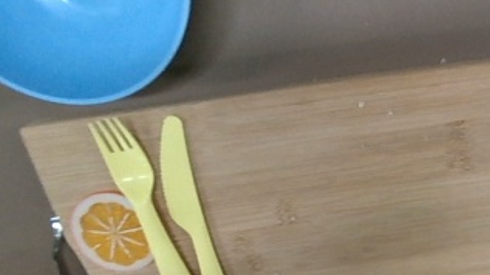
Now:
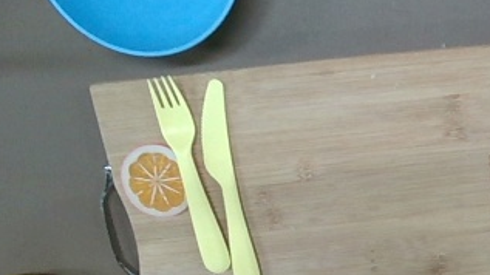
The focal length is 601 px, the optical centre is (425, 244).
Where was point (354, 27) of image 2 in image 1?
[336, 43]
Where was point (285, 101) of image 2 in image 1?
[257, 136]
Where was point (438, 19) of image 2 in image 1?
[436, 30]
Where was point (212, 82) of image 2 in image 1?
[168, 119]
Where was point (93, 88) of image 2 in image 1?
[25, 132]
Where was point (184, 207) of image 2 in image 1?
[150, 260]
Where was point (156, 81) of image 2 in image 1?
[99, 122]
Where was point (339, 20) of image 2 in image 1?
[316, 36]
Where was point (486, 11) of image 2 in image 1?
out of view
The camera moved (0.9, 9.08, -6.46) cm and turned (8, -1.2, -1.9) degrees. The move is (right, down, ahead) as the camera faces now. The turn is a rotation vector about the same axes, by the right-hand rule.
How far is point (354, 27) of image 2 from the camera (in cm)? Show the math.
Match in image 1: (336, 43)
Lens distortion: small
With the camera's turn undone = (336, 43) rotated by (-8, 1.2, 1.9) degrees = (357, 131)
Disparity in y = 131 - 27 = 104 px
Pixels from centre = 131 - 244 = -113 px
Depth = (focal length · move down - pixels from centre · move ahead) / disparity = (601 · 9.08 - (-113) · (-6.46)) / 104 = (5457.08 - 729.98) / 104 = 4727.1 / 104 = 45.5 cm
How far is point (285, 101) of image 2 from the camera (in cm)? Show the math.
Match in image 1: (257, 136)
Lens distortion: small
With the camera's turn undone = (257, 136) rotated by (-8, 1.2, 1.9) degrees = (275, 216)
Disparity in y = 216 - 101 = 115 px
Pixels from centre = 216 - 244 = -28 px
Depth = (focal length · move down - pixels from centre · move ahead) / disparity = (601 · 9.08 - (-28) · (-6.46)) / 115 = (5457.08 - 180.88) / 115 = 5276.2 / 115 = 45.9 cm
